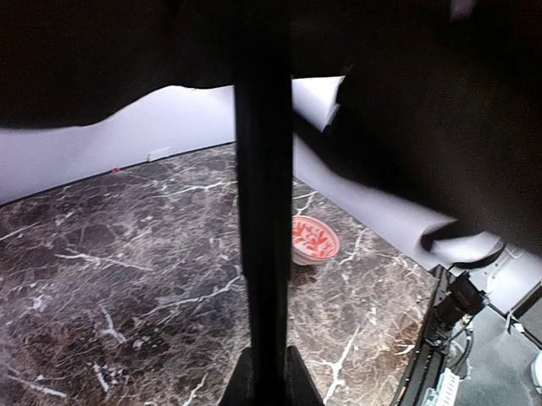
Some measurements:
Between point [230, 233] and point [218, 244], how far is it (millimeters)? ~42 mm
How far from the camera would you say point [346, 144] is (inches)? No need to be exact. Approximately 4 in.
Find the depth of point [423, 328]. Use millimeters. Roughly 496 mm from the viewpoint.
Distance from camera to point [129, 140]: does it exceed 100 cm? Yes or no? No
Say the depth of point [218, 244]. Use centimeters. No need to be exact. Depth: 53 cm.
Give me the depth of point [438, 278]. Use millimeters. It's 652 mm away.
